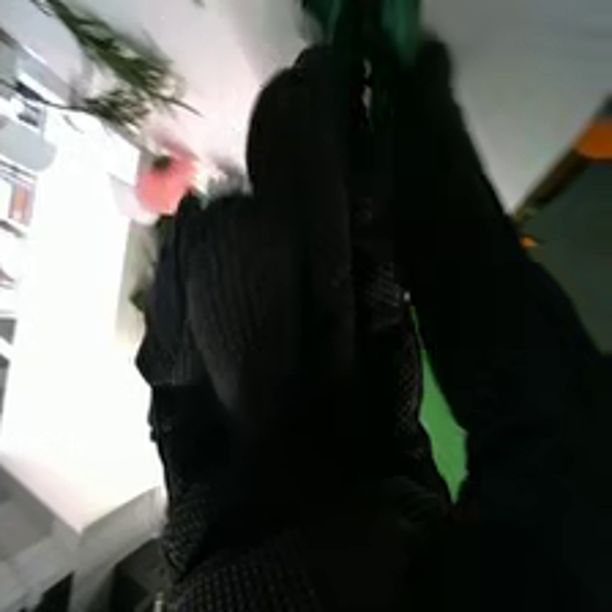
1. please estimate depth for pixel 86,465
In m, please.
It's 2.55 metres away.
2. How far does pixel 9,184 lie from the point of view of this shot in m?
Roughly 3.15 metres.
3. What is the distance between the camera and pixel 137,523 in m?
3.02 metres from the camera.
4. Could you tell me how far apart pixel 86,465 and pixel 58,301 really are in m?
About 0.83 metres, straight-line.
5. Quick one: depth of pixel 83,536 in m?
2.51 metres from the camera.
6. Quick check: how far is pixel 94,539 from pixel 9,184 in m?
I'd say 2.28 metres.
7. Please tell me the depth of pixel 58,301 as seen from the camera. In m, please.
Looks like 2.63 metres.
